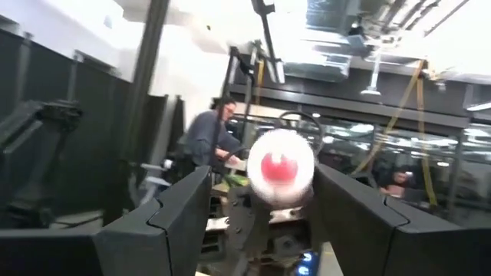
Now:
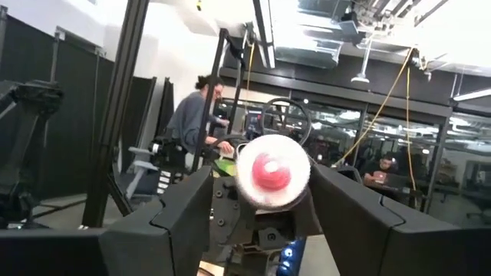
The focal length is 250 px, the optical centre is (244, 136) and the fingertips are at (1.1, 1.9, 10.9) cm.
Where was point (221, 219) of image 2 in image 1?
[237, 226]
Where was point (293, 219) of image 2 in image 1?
[308, 228]
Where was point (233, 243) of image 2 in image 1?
[249, 253]
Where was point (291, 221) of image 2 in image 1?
[306, 230]
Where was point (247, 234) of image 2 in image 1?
[262, 241]
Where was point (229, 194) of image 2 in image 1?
[244, 202]
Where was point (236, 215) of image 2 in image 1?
[251, 222]
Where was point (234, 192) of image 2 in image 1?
[248, 199]
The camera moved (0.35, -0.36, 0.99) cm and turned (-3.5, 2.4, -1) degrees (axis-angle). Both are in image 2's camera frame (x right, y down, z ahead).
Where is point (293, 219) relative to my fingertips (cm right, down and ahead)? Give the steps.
In image 1: (308, 228)
Lens distortion: small
With the camera's turn undone = (308, 228) rotated by (3.5, -2.4, 1) degrees = (294, 211)
Disparity in y = 211 - 219 = -8 px, too small to triangulate
Depth by eye ≈ 21.1 cm
Right of the camera = (x - centre x) × depth / focal length = (293 - 244) × 21.1 / 250 = 4.1 cm
Down from the camera = (y - centre y) × depth / focal length = (219 - 136) × 21.1 / 250 = 7.0 cm
From the fingertips = (right, down, depth) - fingertips = (4.1, 7.0, 21.1) - (1.1, 1.9, 10.9) = (3.0, 5.1, 10.2) cm
Between the fingers? no
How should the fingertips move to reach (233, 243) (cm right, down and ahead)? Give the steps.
In image 1: (249, 253)
Lens distortion: small
With the camera's turn undone = (249, 253) rotated by (3.5, -2.4, 1) degrees = (237, 235)
Disparity in y = 235 - 243 = -8 px, too small to triangulate
Depth by eye ≈ 19.8 cm
Right of the camera = (x - centre x) × depth / focal length = (233 - 244) × 19.8 / 250 = -0.9 cm
Down from the camera = (y - centre y) × depth / focal length = (243 - 136) × 19.8 / 250 = 8.5 cm
From the fingertips = (right, down, depth) - fingertips = (-0.9, 8.5, 19.8) - (1.1, 1.9, 10.9) = (-2.0, 6.6, 8.9) cm
Between the fingers? no
